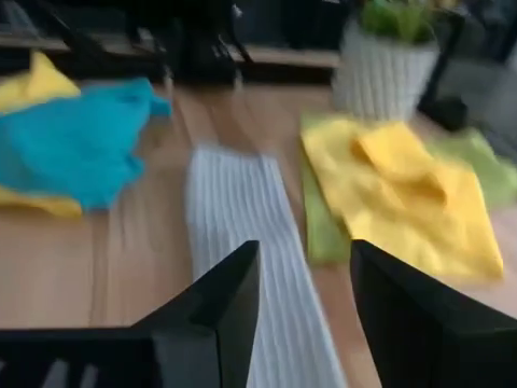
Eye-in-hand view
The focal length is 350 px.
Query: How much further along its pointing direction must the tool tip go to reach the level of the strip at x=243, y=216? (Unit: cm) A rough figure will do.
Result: Around 20 centimeters to go.
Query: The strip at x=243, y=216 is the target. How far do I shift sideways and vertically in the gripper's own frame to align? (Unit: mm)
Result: Move the gripper 40 millimeters left and 75 millimeters down.
